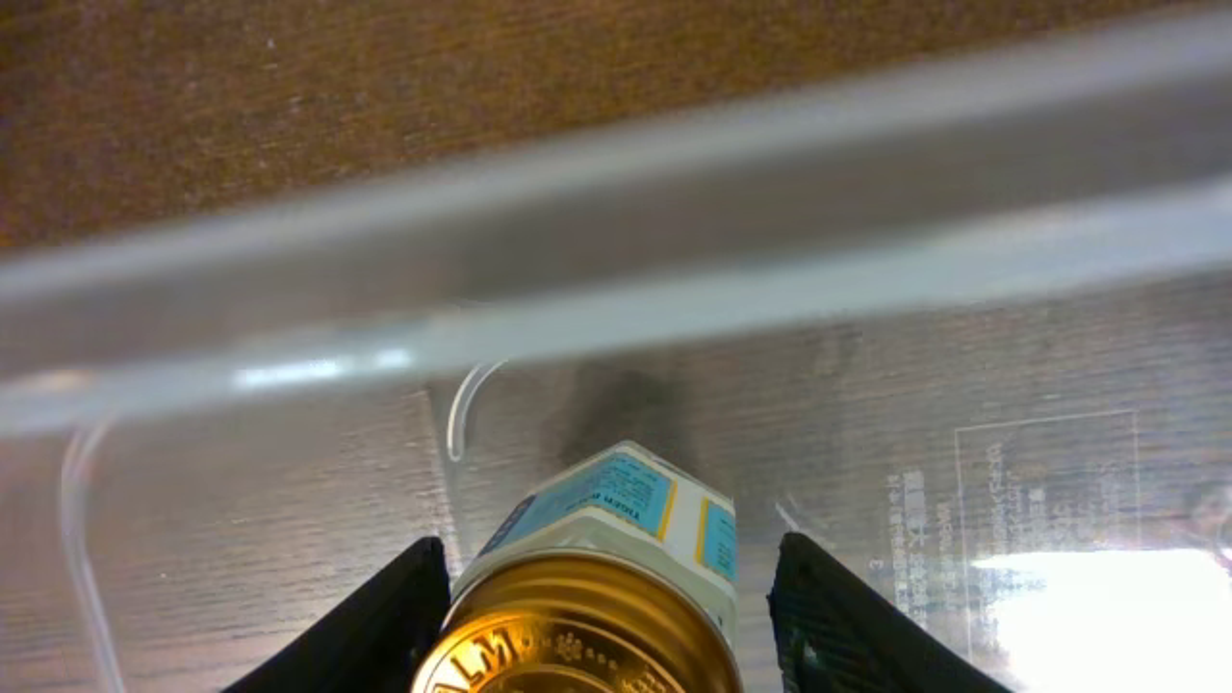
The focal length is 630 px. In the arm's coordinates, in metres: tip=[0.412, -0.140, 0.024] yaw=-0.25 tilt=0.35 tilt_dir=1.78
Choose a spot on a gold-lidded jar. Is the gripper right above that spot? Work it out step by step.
Gold-lidded jar: at (570, 622)
Where the gripper would land: (612, 568)
Error right in the image ~ 0.000 m
Error up in the image ~ 0.007 m, after correcting for the viewing angle (in raw pixels, the point is below the landing spot)
Image right, in the arm's axes = (cos(yaw), sin(yaw)) = (cos(-0.25), sin(-0.25)) = (0.969, -0.247)
Image up, in the arm's axes = (-sin(yaw), cos(yaw)) = (0.247, 0.969)
Move = error right * image right + error up * image up = 0.000 * (0.969, -0.247) + 0.007 * (0.247, 0.969) = (0.002, 0.007) m
Goal = tip + move = (0.412, -0.140) + (0.002, 0.007) = (0.414, -0.133) m
Distance to move = sqrt(0.002**2 + 0.007**2) = 0.007 m
Lined up (within 0.02 m)? 0.007 < 0.02, so yes
